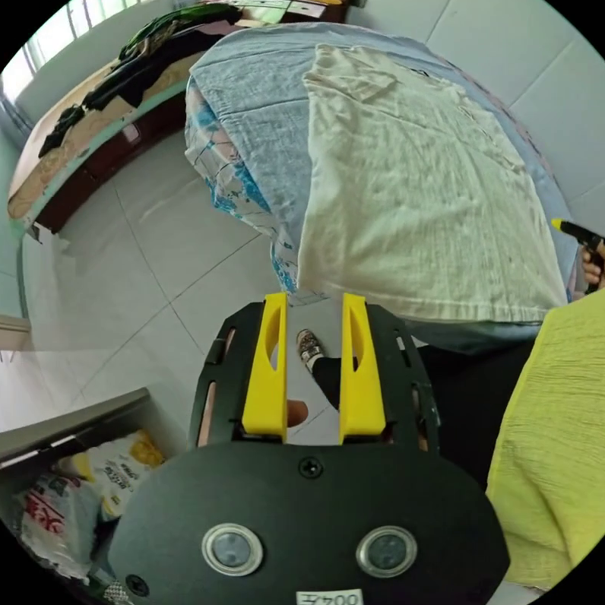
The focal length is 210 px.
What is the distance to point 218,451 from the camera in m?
0.05

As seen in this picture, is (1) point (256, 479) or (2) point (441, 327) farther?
(2) point (441, 327)

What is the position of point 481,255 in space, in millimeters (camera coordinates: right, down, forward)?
(337, -88, 313)

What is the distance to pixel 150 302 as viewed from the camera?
1268 mm

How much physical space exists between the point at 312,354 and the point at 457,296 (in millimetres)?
1040

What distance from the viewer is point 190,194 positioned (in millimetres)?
1388

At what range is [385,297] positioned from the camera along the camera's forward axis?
0.29 m

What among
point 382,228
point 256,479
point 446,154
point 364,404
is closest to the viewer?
point 256,479

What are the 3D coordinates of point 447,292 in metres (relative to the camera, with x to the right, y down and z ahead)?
(0.226, -0.015, 0.290)

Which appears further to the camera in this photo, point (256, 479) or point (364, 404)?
point (364, 404)

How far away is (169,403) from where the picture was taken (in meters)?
1.20

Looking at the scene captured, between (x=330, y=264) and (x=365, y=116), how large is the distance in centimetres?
36.4

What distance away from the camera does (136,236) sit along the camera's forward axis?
1.32 m

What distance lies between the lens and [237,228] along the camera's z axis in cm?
135.8

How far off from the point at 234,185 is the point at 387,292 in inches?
12.16

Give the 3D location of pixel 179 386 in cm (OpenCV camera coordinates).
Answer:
(-81.1, 55.1, 122.1)

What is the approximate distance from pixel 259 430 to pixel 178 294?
1475 millimetres

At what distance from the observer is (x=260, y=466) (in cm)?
4.7

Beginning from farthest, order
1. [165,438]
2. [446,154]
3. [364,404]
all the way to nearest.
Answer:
[165,438] → [446,154] → [364,404]

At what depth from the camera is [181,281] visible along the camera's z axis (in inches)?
51.23

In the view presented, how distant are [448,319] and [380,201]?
0.21 m

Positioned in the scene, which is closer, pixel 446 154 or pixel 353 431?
pixel 353 431

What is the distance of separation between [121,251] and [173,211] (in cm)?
52.7
